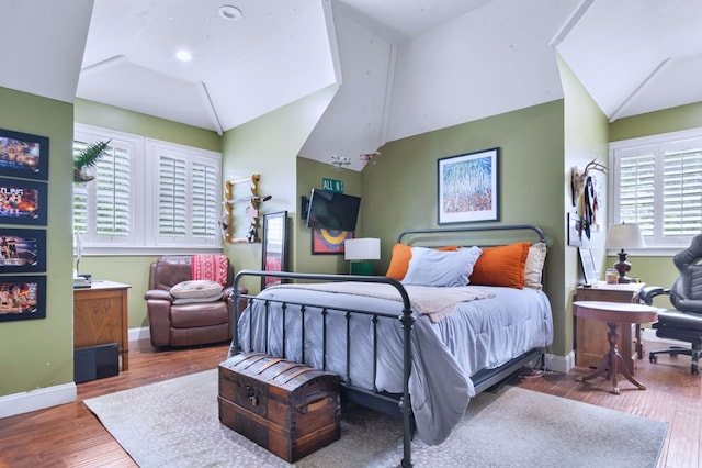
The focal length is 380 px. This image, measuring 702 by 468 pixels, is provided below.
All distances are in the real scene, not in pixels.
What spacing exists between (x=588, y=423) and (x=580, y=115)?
2.83m

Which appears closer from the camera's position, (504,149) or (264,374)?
(264,374)

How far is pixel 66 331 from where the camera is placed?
8.99 ft

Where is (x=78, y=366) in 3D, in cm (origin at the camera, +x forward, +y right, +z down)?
(308, -219, 106)

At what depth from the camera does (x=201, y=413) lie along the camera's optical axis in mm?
2482

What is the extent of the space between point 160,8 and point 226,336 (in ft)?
10.7

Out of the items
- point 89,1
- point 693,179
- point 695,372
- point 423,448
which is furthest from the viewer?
point 693,179

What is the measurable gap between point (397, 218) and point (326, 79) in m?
1.78

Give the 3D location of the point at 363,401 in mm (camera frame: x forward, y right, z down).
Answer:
(2092, 69, 913)

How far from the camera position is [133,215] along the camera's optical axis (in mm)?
4547

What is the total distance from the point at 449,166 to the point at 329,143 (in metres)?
1.36

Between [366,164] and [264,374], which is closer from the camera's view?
[264,374]

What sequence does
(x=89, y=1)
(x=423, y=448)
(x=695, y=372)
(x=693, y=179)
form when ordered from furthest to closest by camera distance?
(x=693, y=179) → (x=695, y=372) → (x=89, y=1) → (x=423, y=448)

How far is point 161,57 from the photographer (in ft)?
13.0

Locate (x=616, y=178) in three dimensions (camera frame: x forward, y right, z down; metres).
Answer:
(4.53, 3.15, -0.66)

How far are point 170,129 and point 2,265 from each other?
9.35 feet

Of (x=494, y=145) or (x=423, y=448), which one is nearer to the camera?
(x=423, y=448)

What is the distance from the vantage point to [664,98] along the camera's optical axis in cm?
421

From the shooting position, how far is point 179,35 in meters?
3.60

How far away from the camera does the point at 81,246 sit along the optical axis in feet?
12.6

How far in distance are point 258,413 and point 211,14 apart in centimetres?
320

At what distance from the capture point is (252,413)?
2082 mm

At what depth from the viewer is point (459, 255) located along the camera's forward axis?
342 centimetres
